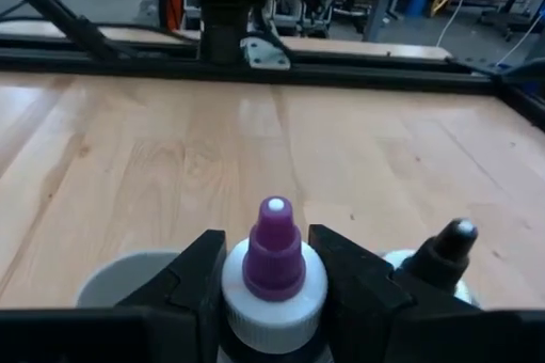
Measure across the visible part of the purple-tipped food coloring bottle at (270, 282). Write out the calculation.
Physical size ≈ 2.5 cm
Edge pixels: (222, 282), (326, 282)
Apparent size = 326 - 222 = 104 px
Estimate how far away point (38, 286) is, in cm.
20.0
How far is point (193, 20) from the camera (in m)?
1.926
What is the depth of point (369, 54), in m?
0.477
